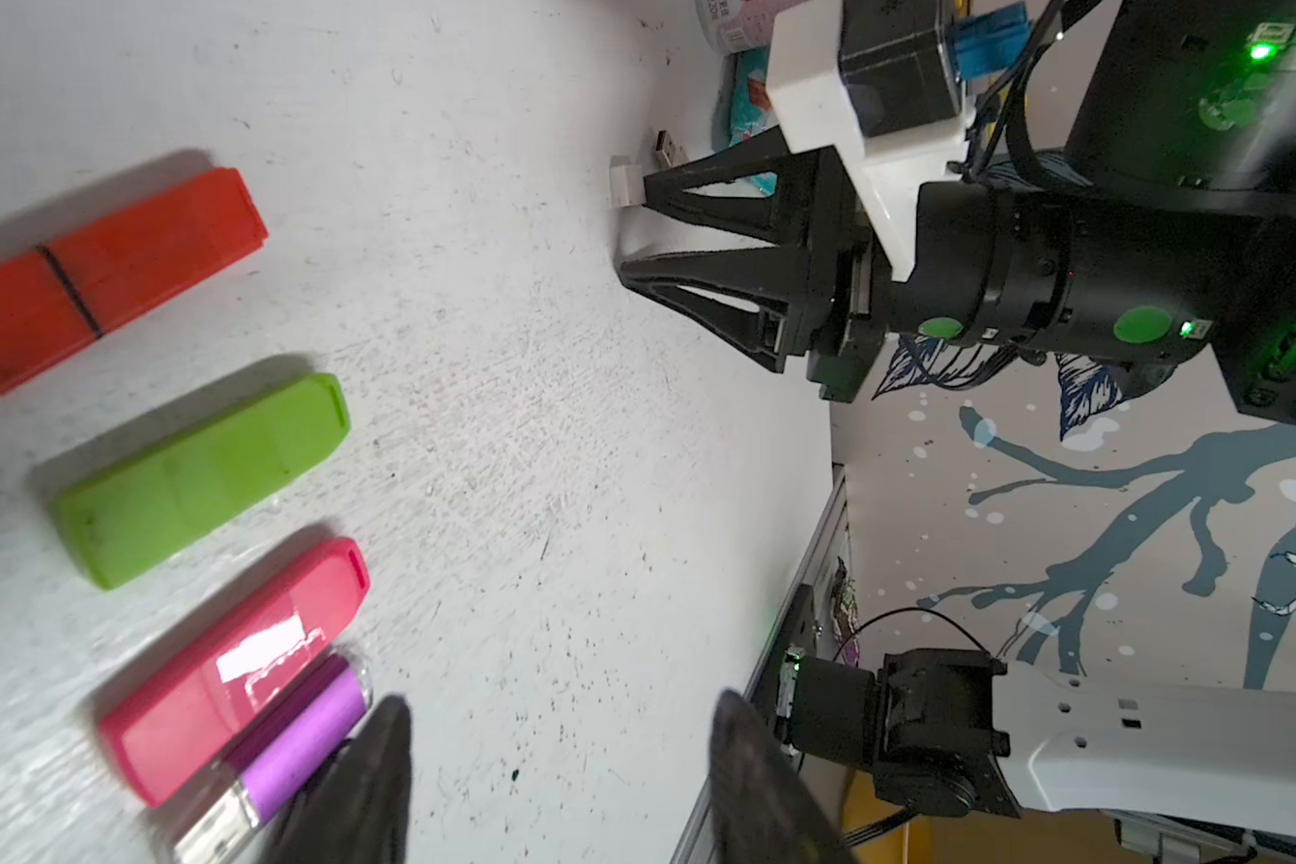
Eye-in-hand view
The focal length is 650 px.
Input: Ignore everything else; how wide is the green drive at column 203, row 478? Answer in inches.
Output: 0.8 inches
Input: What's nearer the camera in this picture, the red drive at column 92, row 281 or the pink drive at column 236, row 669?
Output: The red drive
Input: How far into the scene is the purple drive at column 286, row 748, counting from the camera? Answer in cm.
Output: 14.3 centimetres
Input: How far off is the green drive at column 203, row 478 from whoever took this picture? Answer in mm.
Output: 126 millimetres
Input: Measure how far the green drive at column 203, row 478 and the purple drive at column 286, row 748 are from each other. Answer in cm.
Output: 6.2 centimetres
